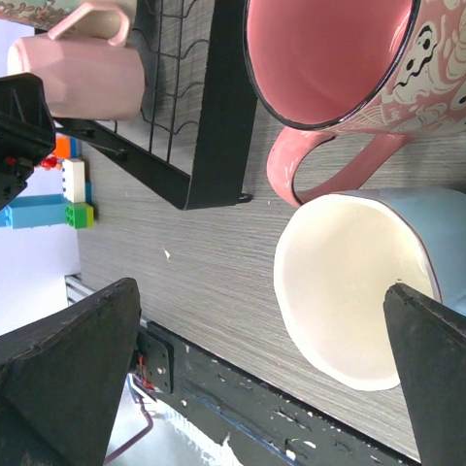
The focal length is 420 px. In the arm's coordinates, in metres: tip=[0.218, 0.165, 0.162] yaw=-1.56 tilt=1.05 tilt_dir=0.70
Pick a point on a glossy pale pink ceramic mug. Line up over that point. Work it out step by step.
Glossy pale pink ceramic mug: pixel (396, 70)
Spot straight below the gripper: (380, 261)
Gap right in the picture ≈ 0.032 m
Gap up in the picture ≈ 0.075 m
Picture right, in the arm's axes = (cos(yaw), sin(yaw)) = (cos(-1.56), sin(-1.56)) = (0.011, -1.000)
Picture up, in the arm's axes = (-sin(yaw), cos(yaw)) = (1.000, 0.011)
Move = gap right · picture right + gap up · picture up = 0.032 · (0.011, -1.000) + 0.075 · (1.000, 0.011) = (0.075, -0.031) m
Target = tip + move = (0.218, 0.165) + (0.075, -0.031) = (0.293, 0.134) m
Length of the move = √(0.075² + (-0.031)²) = 0.081 m
Lined up before the move (within 0.02 m)? 0.081 ≥ 0.02, so no
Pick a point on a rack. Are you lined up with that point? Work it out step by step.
Rack: pixel (190, 96)
Spot straight below the gripper: (380, 261)
Gap right in the picture ≈ -0.272 m
Gap up in the picture ≈ 0.123 m
Picture right, in the arm's axes = (cos(yaw), sin(yaw)) = (cos(-1.56), sin(-1.56)) = (0.011, -1.000)
Picture up, in the arm's axes = (-sin(yaw), cos(yaw)) = (1.000, 0.011)
Move = gap right · picture right + gap up · picture up = -0.272 · (0.011, -1.000) + 0.123 · (1.000, 0.011) = (0.120, 0.273) m
Target = tip + move = (0.218, 0.165) + (0.120, 0.273) = (0.338, 0.438) m
Length of the move = √(0.120² + 0.273²) = 0.298 m
Lined up (within 0.02 m)? 0.298 ≥ 0.02, so no
